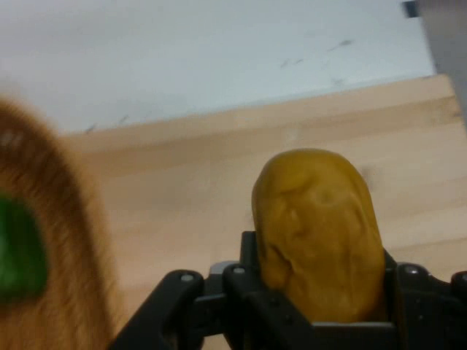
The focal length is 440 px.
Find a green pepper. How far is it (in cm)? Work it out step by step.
Pixel: (23, 259)
Endpoints: (23, 205), (23, 297)
Size in the image = 297 − 205 = 92 px
Physical size ≈ 6.8 cm
Distance = focal length × physical size ÷ size in the image = 440 × 6.8 ÷ 92 = 32.5 cm
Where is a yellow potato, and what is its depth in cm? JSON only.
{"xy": [322, 251], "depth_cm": 13.3}
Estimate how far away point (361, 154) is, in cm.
37.7
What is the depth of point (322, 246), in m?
0.133
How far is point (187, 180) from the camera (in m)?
0.370
